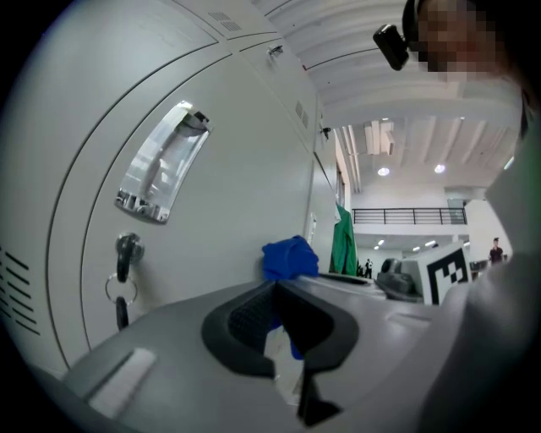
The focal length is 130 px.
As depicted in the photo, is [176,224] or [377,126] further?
[377,126]

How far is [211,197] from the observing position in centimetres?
11.6

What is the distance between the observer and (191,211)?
101 millimetres

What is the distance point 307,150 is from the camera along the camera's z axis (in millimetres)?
297

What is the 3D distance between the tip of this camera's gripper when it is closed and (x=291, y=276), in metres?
0.04

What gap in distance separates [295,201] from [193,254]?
192mm

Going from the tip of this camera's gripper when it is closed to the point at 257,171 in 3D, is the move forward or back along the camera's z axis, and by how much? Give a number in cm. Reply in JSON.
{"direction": "forward", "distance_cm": 5.4}

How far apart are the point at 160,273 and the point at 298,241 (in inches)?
5.90

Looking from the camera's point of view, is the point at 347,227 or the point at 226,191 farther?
the point at 347,227

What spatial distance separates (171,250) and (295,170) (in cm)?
23.7

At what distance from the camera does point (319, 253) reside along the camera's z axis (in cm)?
35.3

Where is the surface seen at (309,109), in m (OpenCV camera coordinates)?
(0.123, -0.349, 0.334)

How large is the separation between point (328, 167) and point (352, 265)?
1.01m

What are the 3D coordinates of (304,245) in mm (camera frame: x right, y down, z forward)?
(44, 39, 165)

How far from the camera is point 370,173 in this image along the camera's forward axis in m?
4.16

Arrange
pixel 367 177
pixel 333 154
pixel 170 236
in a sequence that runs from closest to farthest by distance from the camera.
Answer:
pixel 170 236 < pixel 333 154 < pixel 367 177

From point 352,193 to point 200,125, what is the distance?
246.92 inches

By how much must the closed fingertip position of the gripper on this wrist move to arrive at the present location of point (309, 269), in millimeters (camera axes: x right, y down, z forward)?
(38, 11, 35)

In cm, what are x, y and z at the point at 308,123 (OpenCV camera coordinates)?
(10.9, -27.3, 31.9)

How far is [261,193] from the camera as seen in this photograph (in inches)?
6.68

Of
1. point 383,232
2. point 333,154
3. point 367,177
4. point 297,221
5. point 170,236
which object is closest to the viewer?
point 170,236

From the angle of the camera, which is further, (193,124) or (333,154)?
(333,154)

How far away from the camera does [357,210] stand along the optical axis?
4.82 meters

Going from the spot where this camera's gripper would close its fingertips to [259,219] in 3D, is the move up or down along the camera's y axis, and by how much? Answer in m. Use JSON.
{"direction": "up", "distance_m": 0.050}

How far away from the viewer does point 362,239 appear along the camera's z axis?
15.317 ft

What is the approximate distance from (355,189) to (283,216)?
6.20 meters

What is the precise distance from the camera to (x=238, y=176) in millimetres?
141
